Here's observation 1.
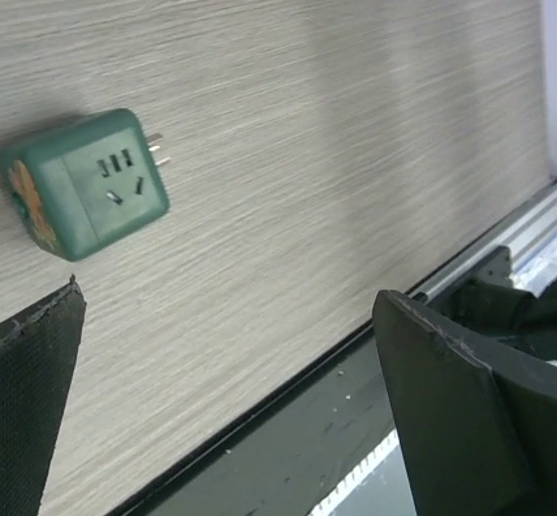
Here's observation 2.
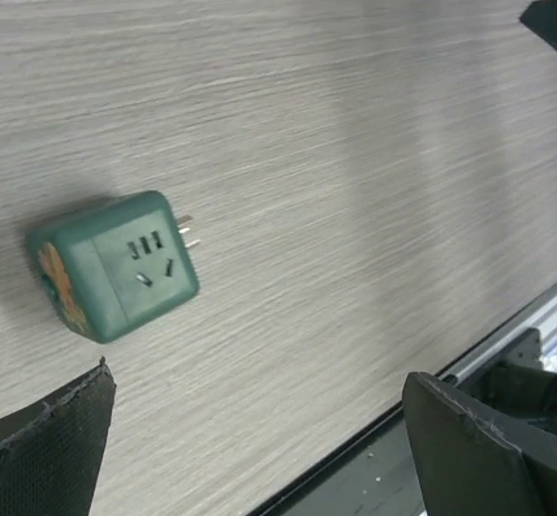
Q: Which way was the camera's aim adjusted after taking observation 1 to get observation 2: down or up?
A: Up
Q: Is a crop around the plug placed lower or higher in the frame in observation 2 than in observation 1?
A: Lower
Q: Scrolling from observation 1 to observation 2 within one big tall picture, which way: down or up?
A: Up
